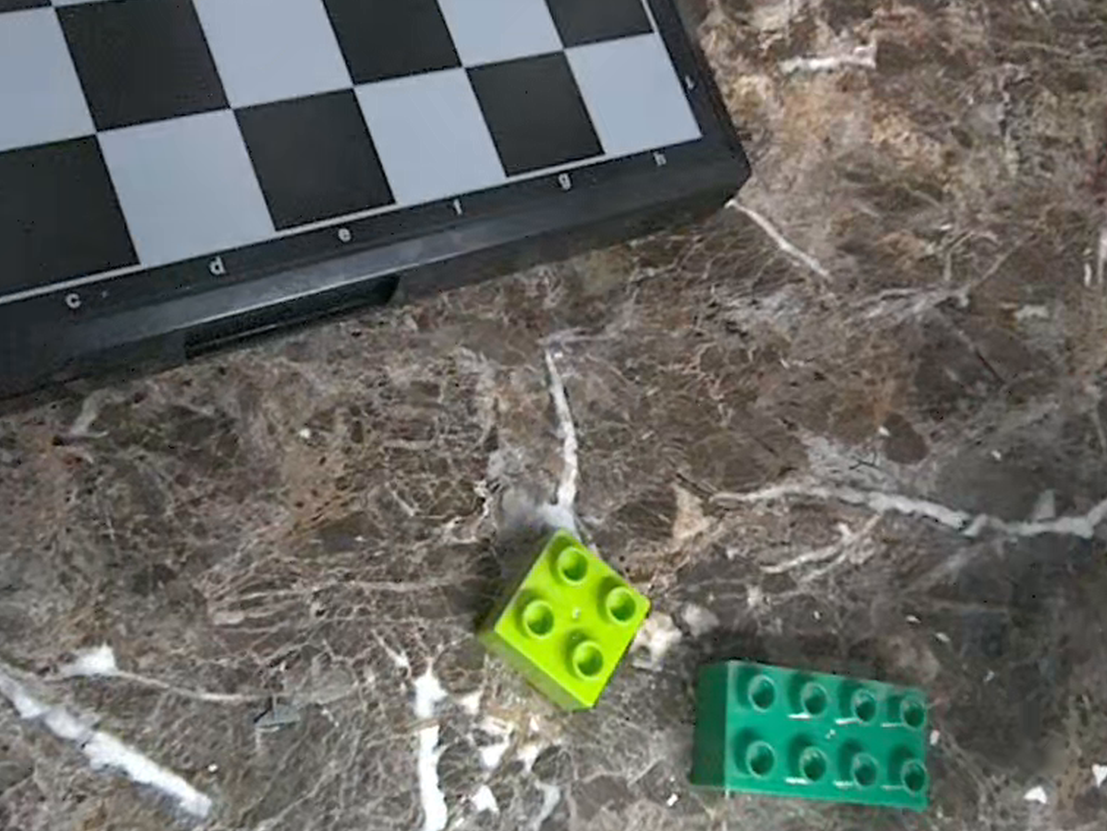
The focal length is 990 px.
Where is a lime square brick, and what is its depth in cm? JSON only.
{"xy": [561, 635], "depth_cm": 25.0}
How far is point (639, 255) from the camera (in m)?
0.308
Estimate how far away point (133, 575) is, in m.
0.237
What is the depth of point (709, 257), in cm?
31.7
